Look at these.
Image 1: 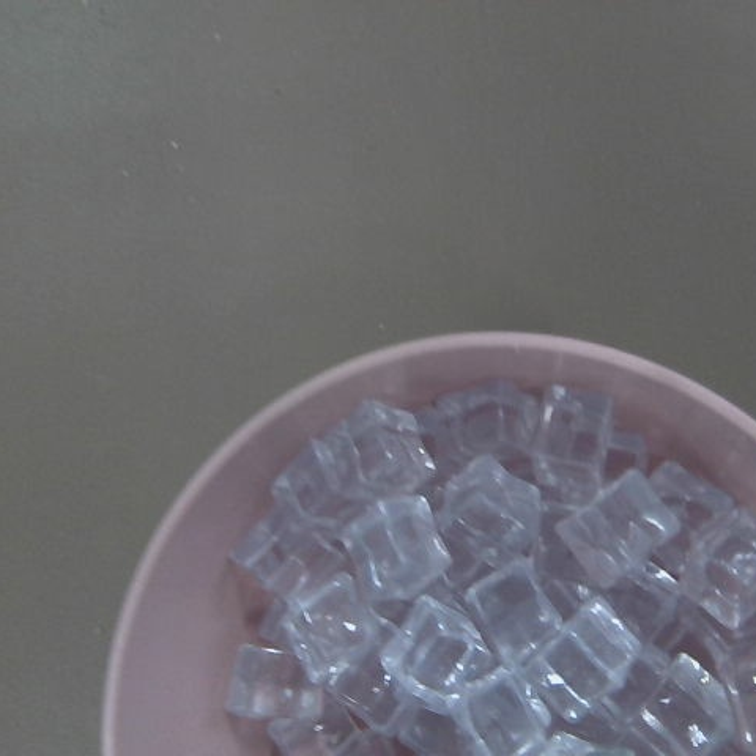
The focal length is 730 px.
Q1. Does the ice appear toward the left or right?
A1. right

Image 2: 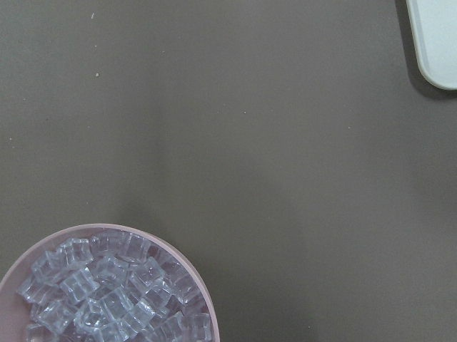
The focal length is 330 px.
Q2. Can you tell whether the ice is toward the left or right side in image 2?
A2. left

